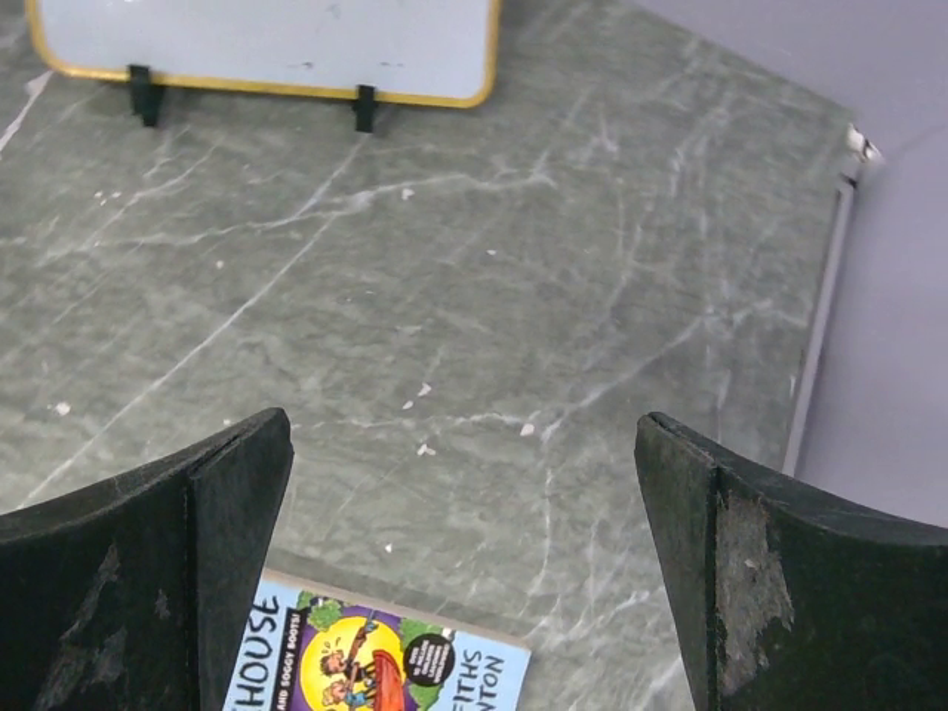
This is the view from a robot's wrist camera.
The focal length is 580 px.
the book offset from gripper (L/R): 9.2 centimetres to the left
